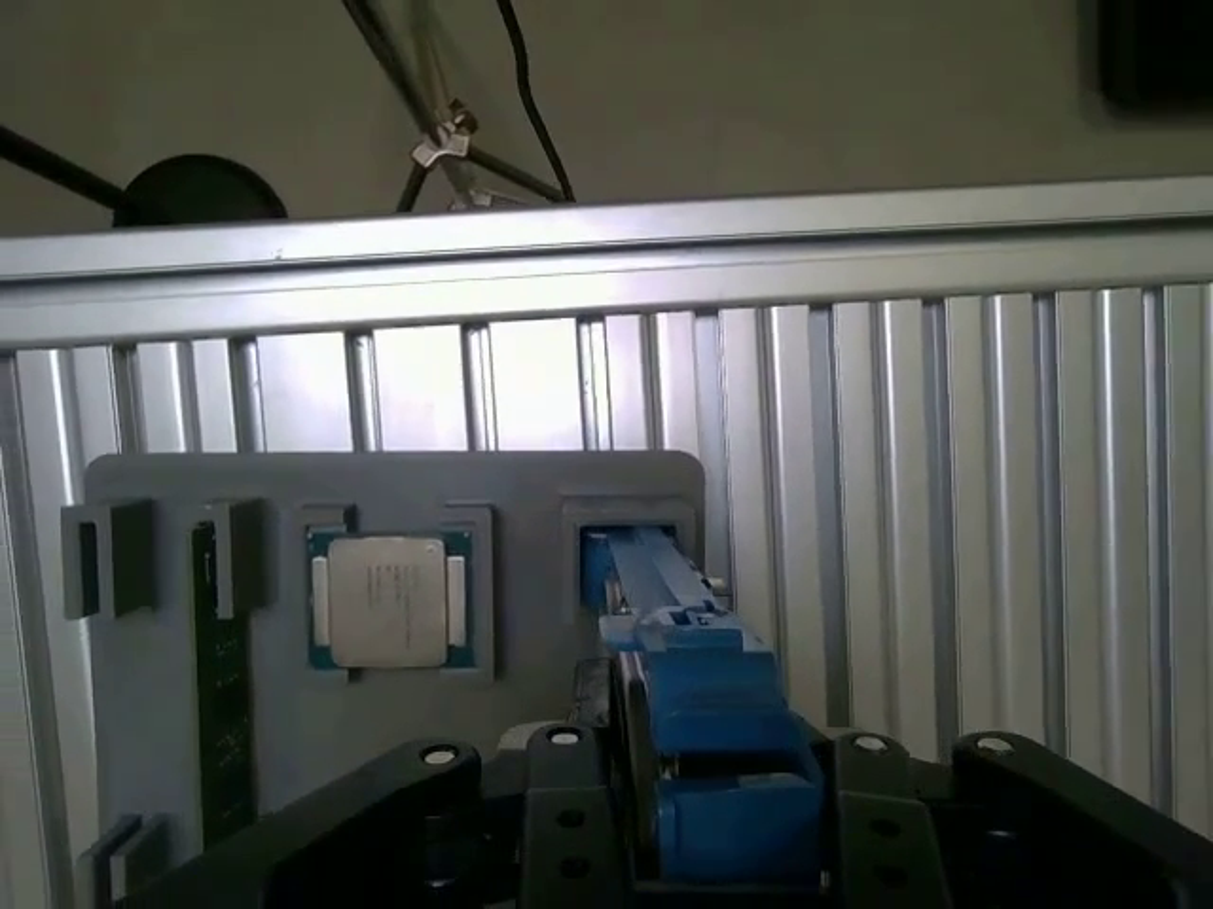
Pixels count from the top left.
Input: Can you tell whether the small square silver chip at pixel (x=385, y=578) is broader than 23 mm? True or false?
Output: True
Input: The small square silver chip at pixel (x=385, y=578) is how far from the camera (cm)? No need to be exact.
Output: Approx. 24 cm
